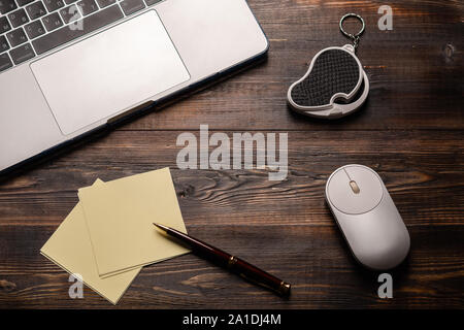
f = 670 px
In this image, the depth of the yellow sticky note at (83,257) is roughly 639 millimetres.
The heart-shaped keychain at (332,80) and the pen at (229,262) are 201 millimetres apart.
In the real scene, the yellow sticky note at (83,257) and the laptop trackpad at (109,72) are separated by 179 millimetres, point to point.
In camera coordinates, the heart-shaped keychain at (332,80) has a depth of 651 millimetres.
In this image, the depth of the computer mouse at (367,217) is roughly 604 millimetres.
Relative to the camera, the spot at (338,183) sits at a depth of 624 millimetres.
